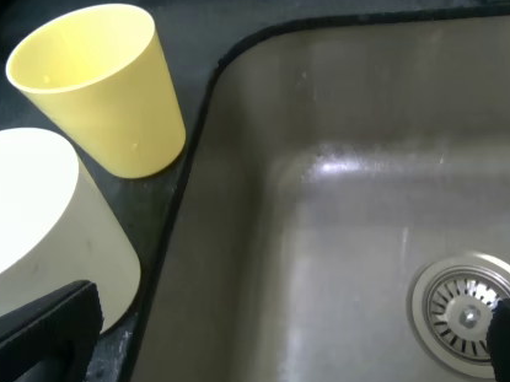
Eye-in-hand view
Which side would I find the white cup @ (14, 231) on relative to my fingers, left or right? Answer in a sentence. With respect to the fingers, the white cup @ (14, 231) is located on the left.
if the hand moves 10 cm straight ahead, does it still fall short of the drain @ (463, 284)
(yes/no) yes
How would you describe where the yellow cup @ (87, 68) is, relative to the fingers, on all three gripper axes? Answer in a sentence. In the end effector's own frame, reaching the yellow cup @ (87, 68) takes a move of 12.9 cm left, 1.4 cm up and 17.0 cm forward.
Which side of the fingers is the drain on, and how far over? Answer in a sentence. The lateral move that lines the hand up with the drain is 15.9 cm right.
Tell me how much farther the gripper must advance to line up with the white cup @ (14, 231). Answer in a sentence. For the fingertips to be even with the white cup @ (14, 231), the arm must advance 3.8 cm.
